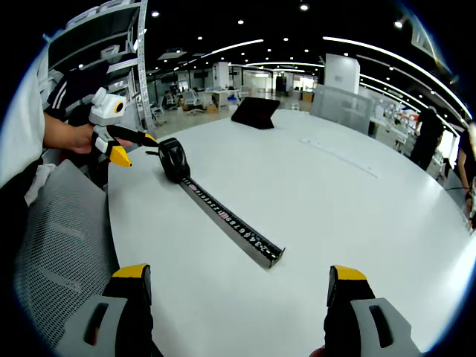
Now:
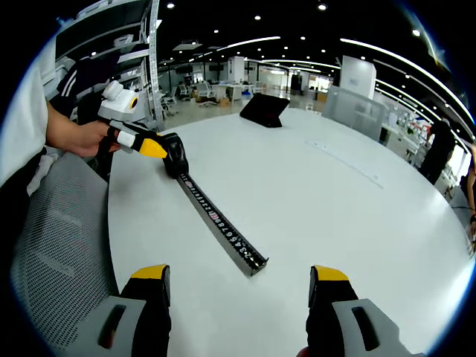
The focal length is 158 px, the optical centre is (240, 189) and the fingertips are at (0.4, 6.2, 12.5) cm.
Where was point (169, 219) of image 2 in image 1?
[177, 223]
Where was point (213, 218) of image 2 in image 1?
[223, 217]
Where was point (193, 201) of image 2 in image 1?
[200, 202]
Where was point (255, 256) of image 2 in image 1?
[271, 248]
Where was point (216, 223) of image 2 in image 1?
[227, 221]
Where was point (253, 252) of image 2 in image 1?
[269, 245]
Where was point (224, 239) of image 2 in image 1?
[238, 236]
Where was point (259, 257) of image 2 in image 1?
[275, 249]
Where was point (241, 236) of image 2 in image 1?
[254, 232]
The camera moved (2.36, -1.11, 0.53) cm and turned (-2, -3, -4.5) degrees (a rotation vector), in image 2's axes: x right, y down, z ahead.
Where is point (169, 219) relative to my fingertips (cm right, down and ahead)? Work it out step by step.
Match in image 1: (177, 223)
Lens distortion: too large to triangulate
Depth ≈ 23.2 cm
Right of the camera ≈ -11.4 cm
Down from the camera ≈ 4.8 cm
From the fingertips = (right, down, depth) - fingertips = (-11.4, 4.8, 23.2) - (0.4, 6.2, 12.5) = (-11.8, -1.4, 10.7) cm
Is that point where the fingertips would close? no
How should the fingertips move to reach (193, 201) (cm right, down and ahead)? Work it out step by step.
Match in image 1: (200, 202)
Lens distortion: small
Without the rotation = (200, 202) rotated by (2, 3, 4.5) degrees = (208, 194)
Parallax in x = 208 - 193 = 15 px
Pixels from centre = 208 - 240 = -32 px
Depth = (focal length · move right - pixels from centre · move ahead) / parallax = (158 · 2.36 - (-32) · 0.53) / 15 = (372.88 - (-16.96)) / 15 = 389.84 / 15 = 26.0 cm
Right of the camera ≈ -7.9 cm
Down from the camera ≈ 1.9 cm
From the fingertips = (right, down, depth) - fingertips = (-7.9, 1.9, 26.0) - (0.4, 6.2, 12.5) = (-8.3, -4.3, 13.5) cm
Is that point where the fingertips would close? no
